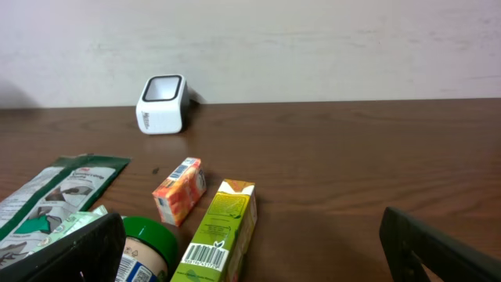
If this photo were flipped left-to-right, on which side would the green packet located at <68, 185> appear, left or right?
=> Right.
Want the green packet located at <68, 185> farther from the image centre? Push it from which side, right or left?
=> Right.
